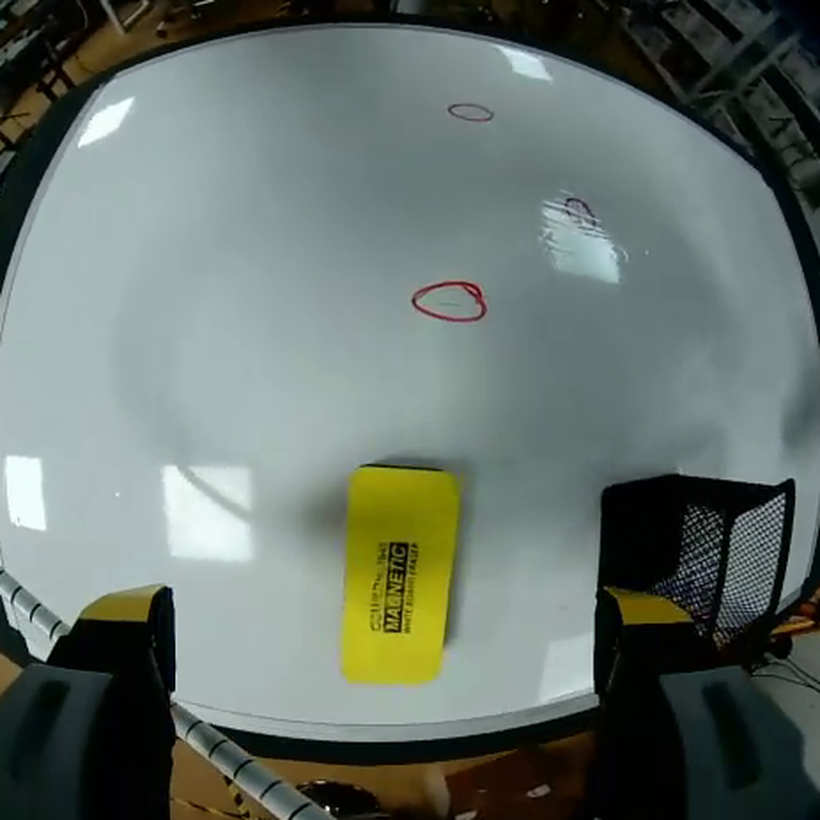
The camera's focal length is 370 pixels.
[request] Planning a pinch grasp on the yellow eraser at (401, 509): how wide is it? Round it.
[reply] 0.05 m
[request] please estimate depth for the basket at (691, 541)
Round it.
[reply] That's 0.18 m.
